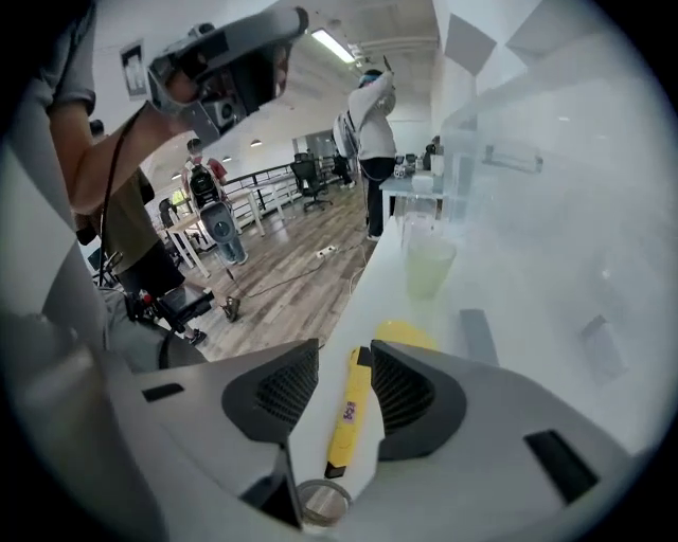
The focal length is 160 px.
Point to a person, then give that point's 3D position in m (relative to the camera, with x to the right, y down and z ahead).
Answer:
(366, 139), at (0.196, -1.054, 1.076)

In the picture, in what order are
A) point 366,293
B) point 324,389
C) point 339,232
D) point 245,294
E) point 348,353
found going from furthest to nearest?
point 339,232
point 245,294
point 366,293
point 348,353
point 324,389

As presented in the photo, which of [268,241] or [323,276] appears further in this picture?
[268,241]

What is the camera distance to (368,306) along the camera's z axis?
0.933 feet

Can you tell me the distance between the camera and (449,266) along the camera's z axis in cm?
23.5

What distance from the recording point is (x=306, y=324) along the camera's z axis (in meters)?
1.140

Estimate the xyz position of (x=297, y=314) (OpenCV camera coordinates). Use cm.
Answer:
(-35.3, 36.1, 121.6)

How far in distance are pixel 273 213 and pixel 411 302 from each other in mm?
3802

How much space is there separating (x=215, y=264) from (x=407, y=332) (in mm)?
2704

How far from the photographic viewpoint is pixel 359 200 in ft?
10.662

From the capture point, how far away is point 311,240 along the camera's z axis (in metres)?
2.101

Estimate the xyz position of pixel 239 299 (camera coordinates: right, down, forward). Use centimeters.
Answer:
(-101.2, 29.5, 142.2)

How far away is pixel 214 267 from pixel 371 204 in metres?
2.276

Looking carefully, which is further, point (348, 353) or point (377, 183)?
point (377, 183)

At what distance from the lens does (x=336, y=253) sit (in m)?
1.791

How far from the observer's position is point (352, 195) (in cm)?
365.5

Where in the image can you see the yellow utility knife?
[349, 412]

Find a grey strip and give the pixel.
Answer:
(477, 338)

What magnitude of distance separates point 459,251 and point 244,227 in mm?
3657

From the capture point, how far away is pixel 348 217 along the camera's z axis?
2.577 meters
